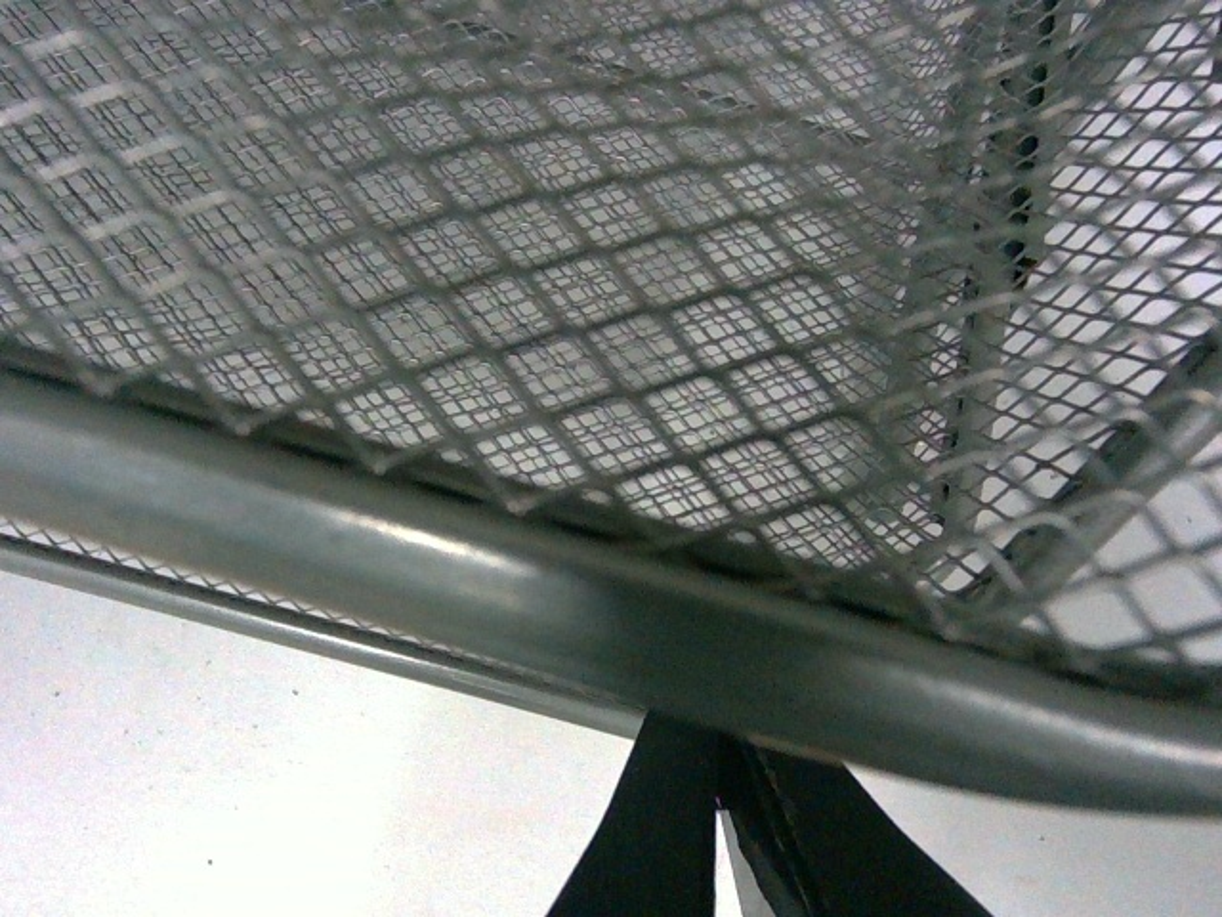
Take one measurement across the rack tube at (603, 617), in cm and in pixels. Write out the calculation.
True size: about 1.2 cm
Endpoints: (584, 688), (621, 555)
Size in pixels = sqrt((621 - 584)^2 + (688 - 555)^2) = 138 px
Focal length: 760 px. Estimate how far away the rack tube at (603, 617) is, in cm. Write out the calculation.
Depth = focal length * true size / size in pixels = 760 * 1.2 / 138 = 6.6 cm
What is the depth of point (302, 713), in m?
0.168
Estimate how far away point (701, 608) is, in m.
0.062
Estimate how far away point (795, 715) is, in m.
0.063
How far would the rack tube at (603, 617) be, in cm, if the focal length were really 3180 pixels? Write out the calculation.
Depth = focal length * true size / size in pixels = 3180 * 1.2 / 138 = 27.7 cm
